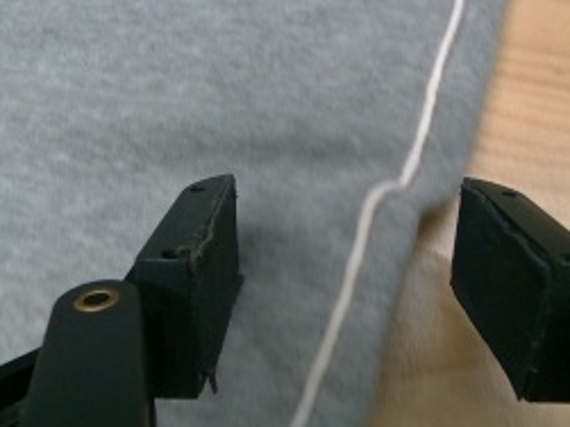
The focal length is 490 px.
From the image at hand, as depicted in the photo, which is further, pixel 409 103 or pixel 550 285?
pixel 409 103

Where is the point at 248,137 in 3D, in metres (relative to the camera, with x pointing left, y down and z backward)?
(0.008, -0.018, -0.116)

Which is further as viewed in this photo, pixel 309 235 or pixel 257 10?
pixel 257 10

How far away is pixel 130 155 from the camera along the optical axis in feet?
0.39

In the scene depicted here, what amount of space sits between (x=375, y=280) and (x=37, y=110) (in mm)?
99

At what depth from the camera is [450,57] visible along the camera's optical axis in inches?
5.20

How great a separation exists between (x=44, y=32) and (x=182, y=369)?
0.12 m

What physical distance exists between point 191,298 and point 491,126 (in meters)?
0.10

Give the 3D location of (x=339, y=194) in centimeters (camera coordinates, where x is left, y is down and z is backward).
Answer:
(-1.2, -0.4, -10.5)

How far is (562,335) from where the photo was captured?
0.230 ft

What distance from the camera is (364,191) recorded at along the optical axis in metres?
0.10

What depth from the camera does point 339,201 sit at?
0.342 feet

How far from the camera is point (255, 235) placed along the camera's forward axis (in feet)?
0.34

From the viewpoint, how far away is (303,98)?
12.0 centimetres

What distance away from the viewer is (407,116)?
0.384 feet

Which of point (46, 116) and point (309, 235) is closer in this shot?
point (309, 235)

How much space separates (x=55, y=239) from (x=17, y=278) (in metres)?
0.01

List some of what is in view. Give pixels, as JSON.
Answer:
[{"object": "white cord", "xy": [394, 182]}]
